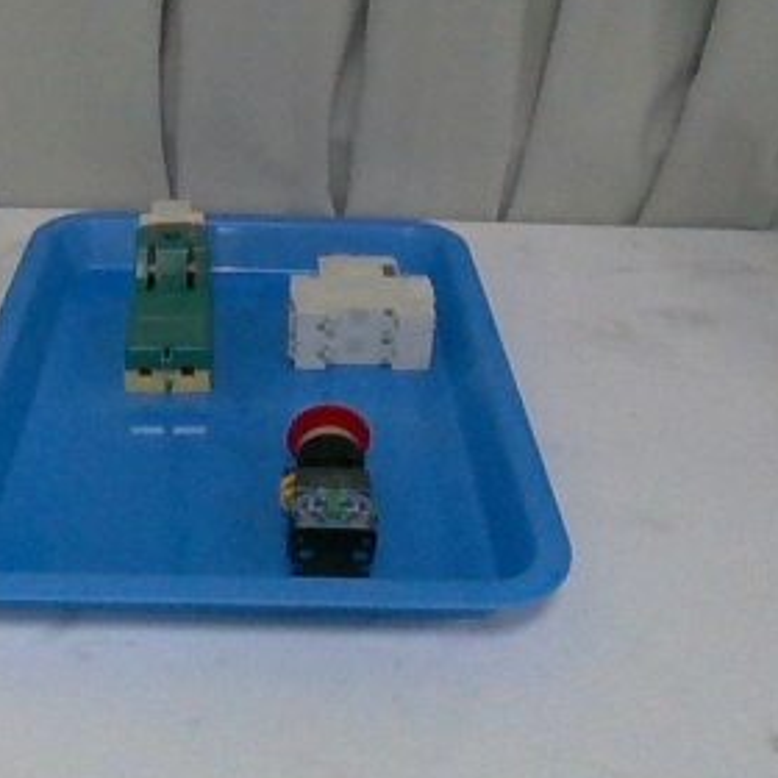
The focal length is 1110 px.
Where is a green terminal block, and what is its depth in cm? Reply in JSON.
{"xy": [168, 351], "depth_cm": 55.7}
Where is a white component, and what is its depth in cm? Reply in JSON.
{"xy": [359, 312], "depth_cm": 58.2}
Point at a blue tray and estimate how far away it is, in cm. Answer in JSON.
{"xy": [81, 493], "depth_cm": 50.4}
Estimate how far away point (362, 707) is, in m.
0.41
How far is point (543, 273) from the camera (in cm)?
70.3
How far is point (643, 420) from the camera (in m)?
0.57
